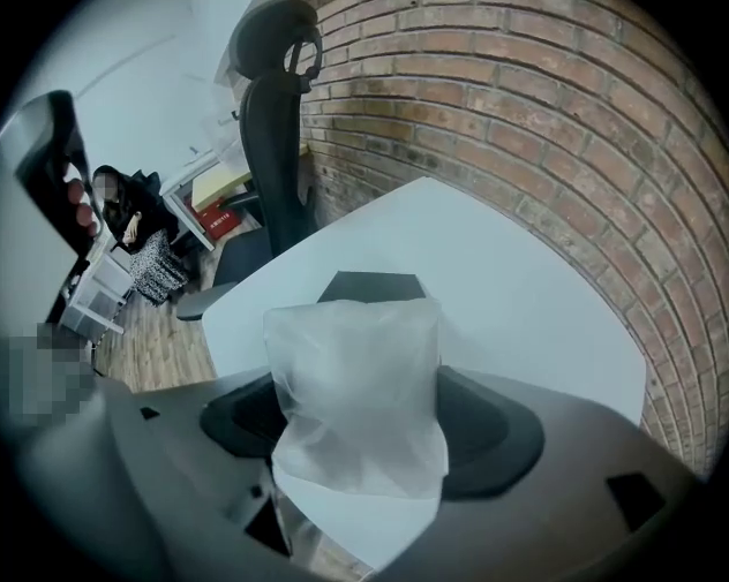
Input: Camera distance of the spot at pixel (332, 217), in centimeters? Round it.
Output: 101 centimeters
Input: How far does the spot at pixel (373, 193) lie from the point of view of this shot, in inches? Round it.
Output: 25 inches
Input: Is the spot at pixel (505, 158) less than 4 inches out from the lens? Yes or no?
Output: No
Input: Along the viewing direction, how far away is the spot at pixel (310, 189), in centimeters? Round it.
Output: 56 centimeters
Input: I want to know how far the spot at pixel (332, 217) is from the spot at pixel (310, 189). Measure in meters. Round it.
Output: 0.46 meters
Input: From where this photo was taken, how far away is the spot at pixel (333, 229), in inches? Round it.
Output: 12 inches
